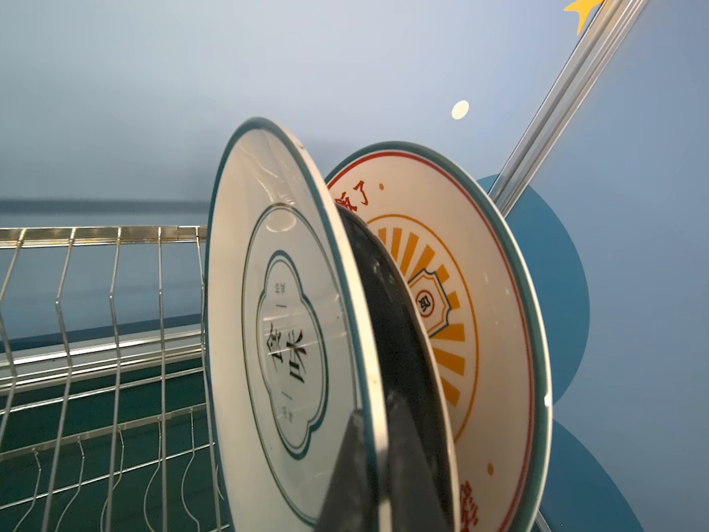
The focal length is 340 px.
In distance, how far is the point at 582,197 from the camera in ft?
1.609

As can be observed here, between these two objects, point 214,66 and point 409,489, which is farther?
point 214,66

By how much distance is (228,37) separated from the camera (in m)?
0.283

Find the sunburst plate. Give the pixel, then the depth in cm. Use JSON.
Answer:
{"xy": [468, 293], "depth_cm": 15.9}

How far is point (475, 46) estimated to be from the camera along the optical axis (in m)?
0.378

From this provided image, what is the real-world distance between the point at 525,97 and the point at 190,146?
44.0 cm

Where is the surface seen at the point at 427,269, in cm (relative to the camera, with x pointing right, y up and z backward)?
(3.9, 0.0, -18.1)

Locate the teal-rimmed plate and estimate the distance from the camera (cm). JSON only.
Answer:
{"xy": [276, 320], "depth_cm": 18.3}

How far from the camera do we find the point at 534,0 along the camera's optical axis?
0.364 metres

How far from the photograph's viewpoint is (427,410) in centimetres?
11.1

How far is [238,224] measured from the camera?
192mm

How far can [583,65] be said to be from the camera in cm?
44.9

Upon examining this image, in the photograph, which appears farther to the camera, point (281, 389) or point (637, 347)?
point (637, 347)

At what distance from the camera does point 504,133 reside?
50.1 centimetres

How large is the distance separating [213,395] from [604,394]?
51.5cm

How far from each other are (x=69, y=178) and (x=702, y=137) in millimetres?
664

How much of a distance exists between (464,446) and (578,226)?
464mm

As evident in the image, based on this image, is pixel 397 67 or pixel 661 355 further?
pixel 661 355

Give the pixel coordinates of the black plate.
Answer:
(398, 330)

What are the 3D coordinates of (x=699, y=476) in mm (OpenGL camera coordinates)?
(393, -222, -402)
